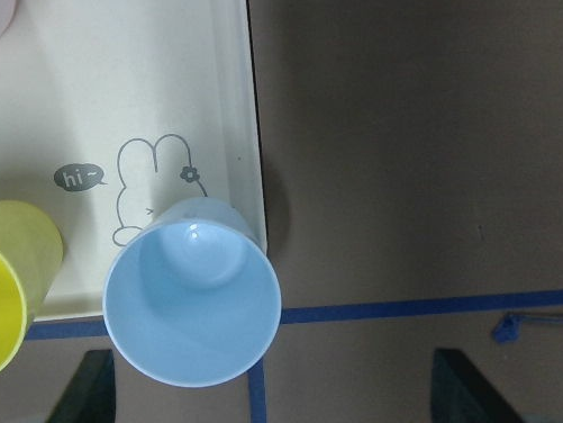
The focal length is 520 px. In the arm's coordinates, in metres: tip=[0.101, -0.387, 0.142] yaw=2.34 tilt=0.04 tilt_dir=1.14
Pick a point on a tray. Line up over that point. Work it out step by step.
Tray: at (106, 111)
Going straight down, the gripper lands at: (264, 280)
Gap right in the picture ≈ -0.083 m
Gap up in the picture ≈ 0.073 m
Picture right, in the arm's axes = (cos(yaw), sin(yaw)) = (cos(2.34), sin(2.34)) = (-0.696, 0.718)
Picture up, in the arm's axes = (-sin(yaw), cos(yaw)) = (-0.718, -0.696)
Move = gap right × picture right + gap up × picture up = -0.083 × (-0.696, 0.718) + 0.073 × (-0.718, -0.696) = (0.005, -0.110) m
Goal = tip + move = (0.101, -0.387) + (0.005, -0.110) = (0.106, -0.497) m
Length of the move = √(0.005² + (-0.110)²) = 0.110 m
Lined up before the move (within 0.02 m)? 0.110 ≥ 0.02, so no
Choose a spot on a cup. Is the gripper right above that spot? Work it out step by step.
Cup: at (191, 297)
Going straight down, the gripper lands at: (264, 280)
Gap right in the picture ≈ -0.038 m
Gap up in the picture ≈ -0.032 m
Picture right, in the arm's axes = (cos(yaw), sin(yaw)) = (cos(2.34), sin(2.34)) = (-0.696, 0.718)
Picture up, in the arm's axes = (-sin(yaw), cos(yaw)) = (-0.718, -0.696)
Move = gap right × picture right + gap up × picture up = -0.038 × (-0.696, 0.718) + (-0.032) × (-0.718, -0.696) = (0.049, -0.005) m
Goal = tip + move = (0.101, -0.387) + (0.049, -0.005) = (0.150, -0.392) m
Length of the move = √(0.049² + (-0.005)²) = 0.049 m
Lined up (within 0.02 m)? 0.049 ≥ 0.02, so no
